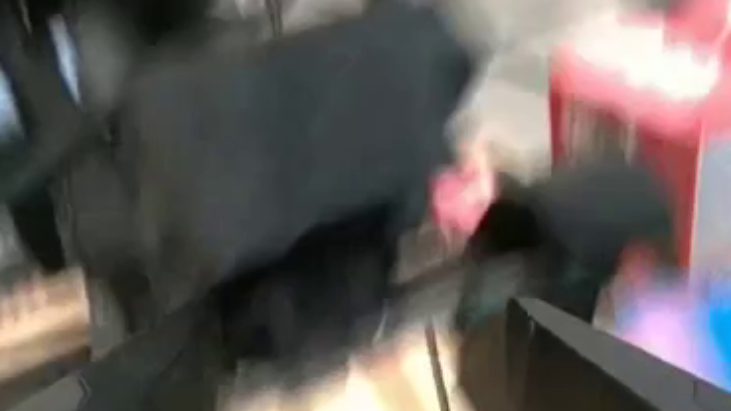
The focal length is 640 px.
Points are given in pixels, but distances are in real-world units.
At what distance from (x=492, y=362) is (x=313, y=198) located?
96mm

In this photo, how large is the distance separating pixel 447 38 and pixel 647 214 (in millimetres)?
87

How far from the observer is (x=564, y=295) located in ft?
0.55

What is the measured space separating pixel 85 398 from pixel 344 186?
5.3 centimetres

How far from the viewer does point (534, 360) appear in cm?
9.6

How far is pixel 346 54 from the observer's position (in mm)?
104

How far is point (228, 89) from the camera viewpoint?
0.326 ft

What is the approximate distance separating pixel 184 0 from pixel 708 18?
0.745 feet

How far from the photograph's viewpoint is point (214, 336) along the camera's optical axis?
95 millimetres

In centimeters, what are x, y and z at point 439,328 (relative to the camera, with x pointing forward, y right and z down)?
(17.2, 1.9, 3.3)

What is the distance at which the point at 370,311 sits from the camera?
150 millimetres

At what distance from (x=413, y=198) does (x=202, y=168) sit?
0.04 m

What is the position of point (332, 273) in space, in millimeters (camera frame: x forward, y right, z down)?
(145, -8, 15)

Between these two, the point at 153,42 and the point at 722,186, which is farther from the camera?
the point at 722,186

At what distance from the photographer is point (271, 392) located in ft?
0.49

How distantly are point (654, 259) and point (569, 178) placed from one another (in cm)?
2.9

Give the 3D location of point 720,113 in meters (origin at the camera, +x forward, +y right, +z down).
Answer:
(0.215, 0.112, -0.029)

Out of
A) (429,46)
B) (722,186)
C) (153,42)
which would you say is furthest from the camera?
(722,186)

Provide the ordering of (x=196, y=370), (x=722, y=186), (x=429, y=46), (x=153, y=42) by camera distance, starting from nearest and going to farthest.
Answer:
(x=196, y=370), (x=429, y=46), (x=153, y=42), (x=722, y=186)

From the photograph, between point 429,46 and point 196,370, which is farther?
point 429,46

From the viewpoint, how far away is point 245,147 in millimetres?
101

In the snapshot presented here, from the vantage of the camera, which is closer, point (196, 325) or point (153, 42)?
point (196, 325)

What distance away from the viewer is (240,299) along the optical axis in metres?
0.14
